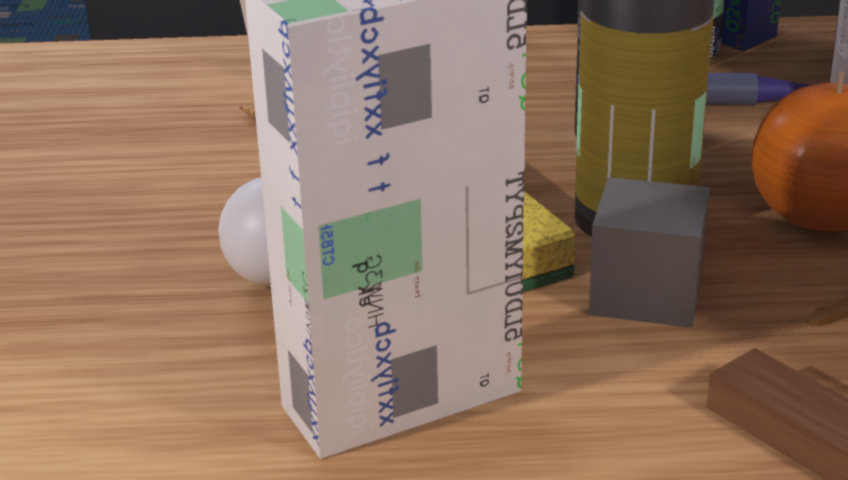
| 3D dist the point at (813, 174) to the block at (648, 251) | 10.0 cm |
| the point at (235, 57) camera range | 89.1 cm |
| the block at (648, 251) distance from lens | 60.5 cm |
| the point at (382, 5) or the point at (813, 174) farther away | The point at (813, 174) |
| viewer distance to the point at (790, 224) | 69.4 cm |
| sensor-to-point at (734, 78) distance | 80.3 cm |
| the point at (394, 208) depth value | 50.9 cm |
| camera-to-point at (395, 253) distance | 51.8 cm |
